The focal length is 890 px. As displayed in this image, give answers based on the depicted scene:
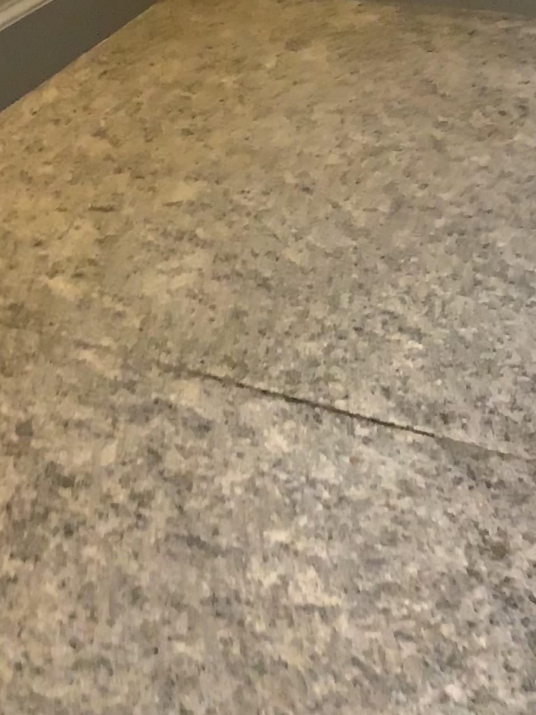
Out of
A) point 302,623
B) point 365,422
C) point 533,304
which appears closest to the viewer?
point 302,623

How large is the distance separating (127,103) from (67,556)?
1947 mm

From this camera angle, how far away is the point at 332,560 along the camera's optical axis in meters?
1.65

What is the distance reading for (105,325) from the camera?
220 cm

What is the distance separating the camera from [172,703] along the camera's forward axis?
4.81 feet

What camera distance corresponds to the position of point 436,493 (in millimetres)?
1752

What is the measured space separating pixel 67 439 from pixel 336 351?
0.64 metres

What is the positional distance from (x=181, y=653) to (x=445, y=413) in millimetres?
749

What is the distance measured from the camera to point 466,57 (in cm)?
331

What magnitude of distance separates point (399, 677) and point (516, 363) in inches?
32.3

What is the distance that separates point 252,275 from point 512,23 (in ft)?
6.40

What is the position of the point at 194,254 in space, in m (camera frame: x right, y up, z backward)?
(-0.20, 0.28, -2.42)

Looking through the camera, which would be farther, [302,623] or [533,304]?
[533,304]

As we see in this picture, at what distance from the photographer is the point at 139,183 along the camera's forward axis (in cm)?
273

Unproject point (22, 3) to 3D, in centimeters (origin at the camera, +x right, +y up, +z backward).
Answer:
(-88, 127, -313)

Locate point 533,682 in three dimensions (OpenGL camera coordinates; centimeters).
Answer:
(42, -52, -146)

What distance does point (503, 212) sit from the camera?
249 centimetres

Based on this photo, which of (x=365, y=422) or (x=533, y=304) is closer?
(x=365, y=422)

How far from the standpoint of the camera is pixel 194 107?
10.2ft

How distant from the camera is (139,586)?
1637 millimetres

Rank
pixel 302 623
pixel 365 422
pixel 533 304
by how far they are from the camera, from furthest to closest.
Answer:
pixel 533 304 > pixel 365 422 > pixel 302 623

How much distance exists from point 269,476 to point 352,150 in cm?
137
